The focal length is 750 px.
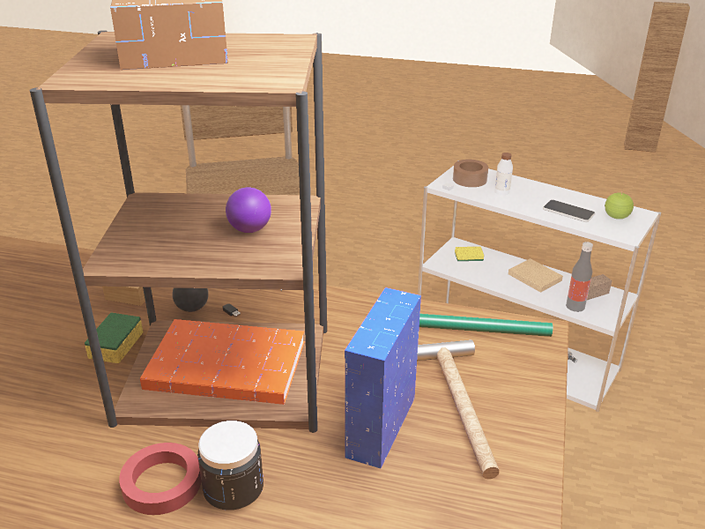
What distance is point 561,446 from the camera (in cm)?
112.7

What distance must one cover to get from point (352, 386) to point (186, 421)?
0.298 meters

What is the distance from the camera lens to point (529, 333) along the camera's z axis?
4.413ft

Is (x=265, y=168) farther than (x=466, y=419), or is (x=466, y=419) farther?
(x=265, y=168)

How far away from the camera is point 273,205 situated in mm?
1186

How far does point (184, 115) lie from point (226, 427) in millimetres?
2022

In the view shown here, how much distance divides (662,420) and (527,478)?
1545 mm

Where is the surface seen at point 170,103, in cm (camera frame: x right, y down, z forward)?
(-21.4, -18.9, 87.9)

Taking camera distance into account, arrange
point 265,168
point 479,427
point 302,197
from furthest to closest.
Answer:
point 265,168 > point 479,427 > point 302,197

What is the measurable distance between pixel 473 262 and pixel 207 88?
1.846 m

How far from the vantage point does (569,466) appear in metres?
2.248

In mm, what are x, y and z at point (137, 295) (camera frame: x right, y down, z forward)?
(-406, 59, 1417)

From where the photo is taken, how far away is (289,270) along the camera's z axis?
1028mm

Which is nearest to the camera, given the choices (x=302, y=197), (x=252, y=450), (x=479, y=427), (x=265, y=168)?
(x=302, y=197)

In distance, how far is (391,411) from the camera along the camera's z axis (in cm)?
107.8

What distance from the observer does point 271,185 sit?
9.213ft

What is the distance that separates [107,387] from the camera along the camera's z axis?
111.9cm

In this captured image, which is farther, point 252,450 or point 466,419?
point 466,419

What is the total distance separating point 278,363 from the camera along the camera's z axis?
1226 millimetres

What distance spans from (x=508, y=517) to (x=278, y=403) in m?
0.388

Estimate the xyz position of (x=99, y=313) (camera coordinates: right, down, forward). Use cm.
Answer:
(-47.7, 9.2, 140.9)

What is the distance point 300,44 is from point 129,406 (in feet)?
2.008

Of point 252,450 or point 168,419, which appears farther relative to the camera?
point 168,419
